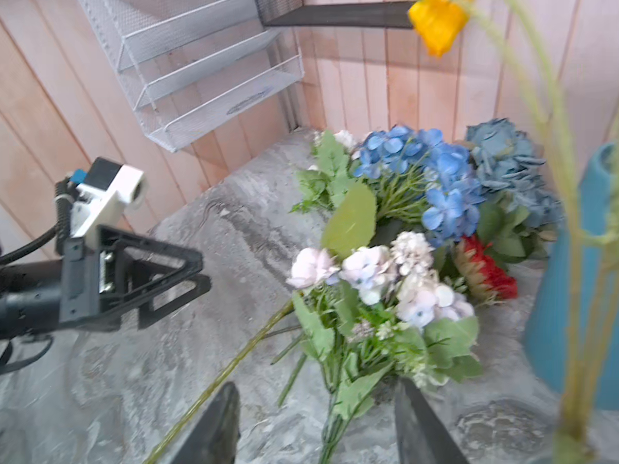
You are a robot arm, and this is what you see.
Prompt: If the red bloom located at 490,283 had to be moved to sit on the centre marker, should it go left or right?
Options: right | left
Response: left

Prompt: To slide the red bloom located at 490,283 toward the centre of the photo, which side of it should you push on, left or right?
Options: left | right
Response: right

